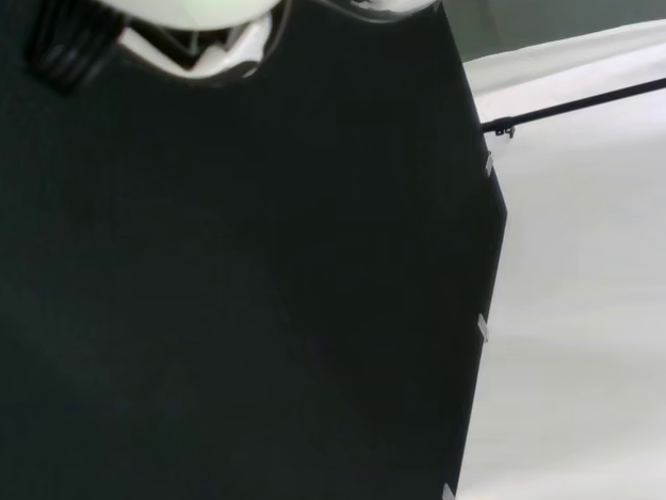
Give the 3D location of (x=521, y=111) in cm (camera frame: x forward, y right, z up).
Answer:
(126.6, 36.6, 26.9)

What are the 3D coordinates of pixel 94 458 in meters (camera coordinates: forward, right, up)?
(0.340, -0.123, -0.108)

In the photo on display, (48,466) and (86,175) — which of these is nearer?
(48,466)

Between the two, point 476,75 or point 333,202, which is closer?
point 333,202

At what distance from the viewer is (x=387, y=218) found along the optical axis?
2.232ft

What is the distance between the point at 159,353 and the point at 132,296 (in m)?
0.04

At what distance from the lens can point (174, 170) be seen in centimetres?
40.6

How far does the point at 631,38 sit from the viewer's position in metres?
1.17

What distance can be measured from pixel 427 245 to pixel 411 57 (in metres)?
0.22

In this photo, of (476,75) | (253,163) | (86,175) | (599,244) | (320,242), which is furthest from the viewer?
(476,75)

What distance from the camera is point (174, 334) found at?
0.40m

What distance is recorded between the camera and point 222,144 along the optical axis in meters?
0.45

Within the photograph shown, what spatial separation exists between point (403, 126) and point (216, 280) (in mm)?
376

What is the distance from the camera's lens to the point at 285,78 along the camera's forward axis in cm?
52.6

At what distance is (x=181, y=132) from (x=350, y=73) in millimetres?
260

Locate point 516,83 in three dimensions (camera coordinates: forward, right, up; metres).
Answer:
(1.260, 0.353, 0.321)

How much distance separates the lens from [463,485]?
0.77 metres

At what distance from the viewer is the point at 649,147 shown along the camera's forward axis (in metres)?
1.05

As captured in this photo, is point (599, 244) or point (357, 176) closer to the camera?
point (357, 176)

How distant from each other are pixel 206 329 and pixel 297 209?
0.482ft

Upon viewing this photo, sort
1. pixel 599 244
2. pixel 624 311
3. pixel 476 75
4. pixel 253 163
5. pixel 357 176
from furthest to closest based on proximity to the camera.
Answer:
pixel 476 75 → pixel 599 244 → pixel 624 311 → pixel 357 176 → pixel 253 163

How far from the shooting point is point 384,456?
0.63m

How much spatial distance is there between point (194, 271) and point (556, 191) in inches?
32.05
